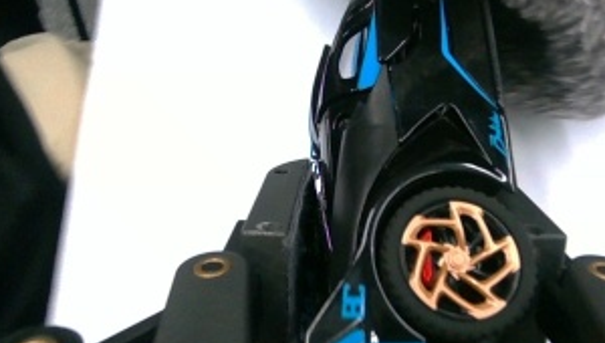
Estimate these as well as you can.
From where the camera stands, is the point at (267,124) or the point at (466,47) closer? -> the point at (466,47)
From where the camera stands, is the point at (295,23) or the gold-spoked wheel at (460,259) closer? -> the gold-spoked wheel at (460,259)
From where the camera stands, is the point at (353,299) or the point at (176,247) closer? -> the point at (353,299)
Need depth of the point at (527,301) from the camera. Answer in centimetres. -> roughly 5.9 cm
Guess how far the point at (452,81) is from the lens. Answer in centimetres. -> roughly 7.7 cm
Any idea how far the point at (176,247) is from the point at (353,299) (centimetres)? -> roughly 7.9 cm
Estimate the true distance between the point at (452,81) and the gold-spoked wheel at (460,259). Answer in centimetres. -> roughly 3.3 cm
How far is the point at (295,23) located from the point at (267,124) (centimetres)? -> roughly 4.6 cm
